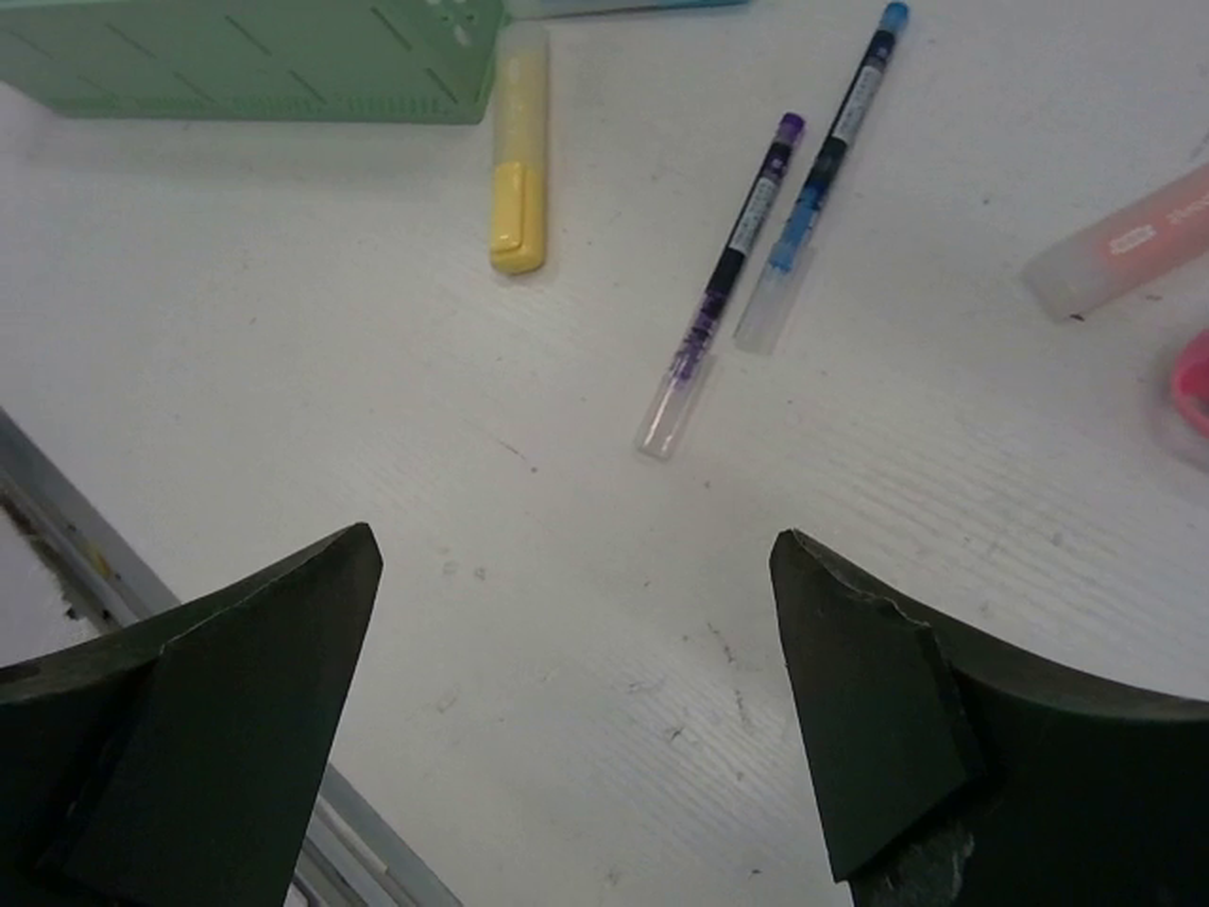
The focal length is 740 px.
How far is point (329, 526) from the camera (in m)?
0.34
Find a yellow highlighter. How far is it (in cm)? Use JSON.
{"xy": [516, 161], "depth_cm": 31.8}
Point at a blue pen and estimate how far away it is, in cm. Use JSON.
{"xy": [826, 180], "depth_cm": 27.4}
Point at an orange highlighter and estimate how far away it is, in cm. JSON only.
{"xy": [1115, 246], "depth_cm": 22.9}
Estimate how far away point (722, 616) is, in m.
0.27
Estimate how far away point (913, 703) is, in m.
0.08
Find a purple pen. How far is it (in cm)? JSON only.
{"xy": [728, 284], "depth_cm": 28.1}
